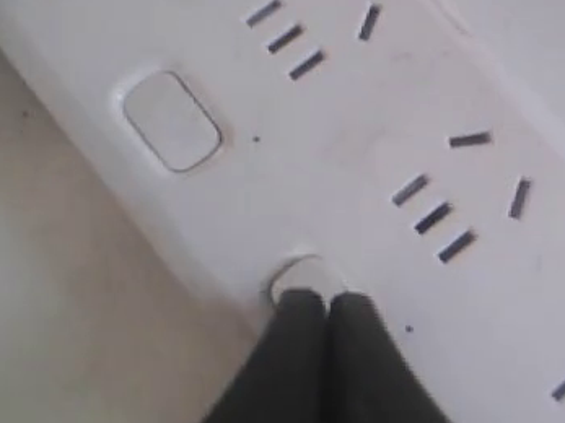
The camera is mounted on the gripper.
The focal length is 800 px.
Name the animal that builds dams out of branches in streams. The beaver
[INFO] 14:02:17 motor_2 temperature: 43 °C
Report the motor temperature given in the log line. The motor temperature is 43 °C.
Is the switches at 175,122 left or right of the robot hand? Left
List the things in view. White power strip, buttons, socket slots, dark gripper, tan surface
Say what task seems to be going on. The gripper seems to be pressing a button on a power strip.
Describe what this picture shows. A close-up of a white power strip with dark socket slots and rounded buttons lies on a tan surface, with a dark gripper touching one of the buttons.
